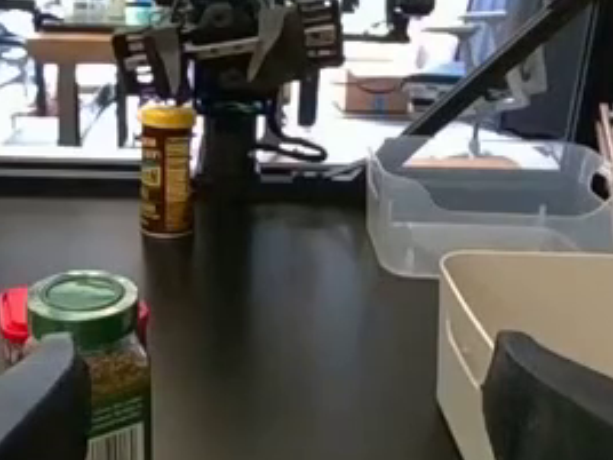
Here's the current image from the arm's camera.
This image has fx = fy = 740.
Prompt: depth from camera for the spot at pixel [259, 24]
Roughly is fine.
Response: 59 cm

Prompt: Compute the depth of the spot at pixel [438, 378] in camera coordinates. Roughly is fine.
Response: 44 cm

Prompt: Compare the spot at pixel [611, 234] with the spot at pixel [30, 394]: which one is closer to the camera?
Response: the spot at pixel [30, 394]

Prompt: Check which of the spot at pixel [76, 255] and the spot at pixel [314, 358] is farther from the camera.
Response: the spot at pixel [76, 255]

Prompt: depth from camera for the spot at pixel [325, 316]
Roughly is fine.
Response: 54 cm

